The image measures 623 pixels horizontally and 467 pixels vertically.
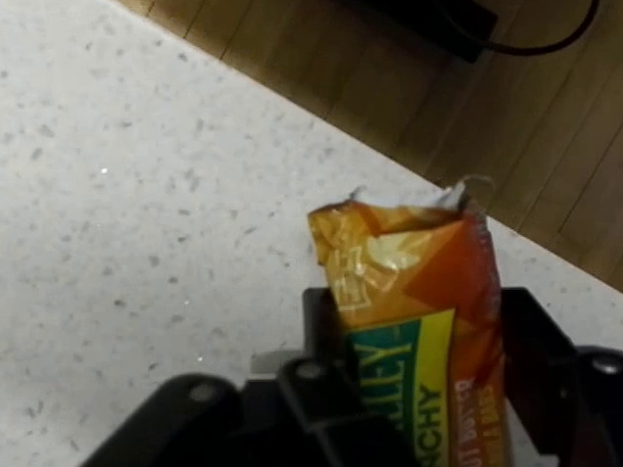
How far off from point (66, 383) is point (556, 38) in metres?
1.053

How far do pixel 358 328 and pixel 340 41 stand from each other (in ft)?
3.147

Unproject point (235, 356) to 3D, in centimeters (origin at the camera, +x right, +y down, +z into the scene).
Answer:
(-2.2, 3.6, 20.7)

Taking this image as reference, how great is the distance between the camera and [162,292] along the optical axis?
0.662 ft

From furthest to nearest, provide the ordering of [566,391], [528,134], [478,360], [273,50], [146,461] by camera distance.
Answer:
[528,134], [273,50], [478,360], [566,391], [146,461]

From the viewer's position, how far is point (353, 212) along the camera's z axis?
16.2 centimetres

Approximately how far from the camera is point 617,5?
112.8 cm

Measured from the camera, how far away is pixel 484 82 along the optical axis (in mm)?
1104

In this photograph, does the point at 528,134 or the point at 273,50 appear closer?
the point at 273,50

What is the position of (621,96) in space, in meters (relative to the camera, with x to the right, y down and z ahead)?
(0.484, -0.214, 1.143)

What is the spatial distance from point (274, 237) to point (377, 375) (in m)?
0.064

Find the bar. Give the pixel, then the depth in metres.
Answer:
(408, 305), 0.153 metres

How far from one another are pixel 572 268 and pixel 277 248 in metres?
0.090

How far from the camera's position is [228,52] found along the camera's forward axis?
104.3 cm

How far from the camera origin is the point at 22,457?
0.202 m

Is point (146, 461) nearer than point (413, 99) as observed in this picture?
Yes

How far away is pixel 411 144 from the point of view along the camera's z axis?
3.602ft

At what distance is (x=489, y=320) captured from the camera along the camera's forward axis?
0.157 meters
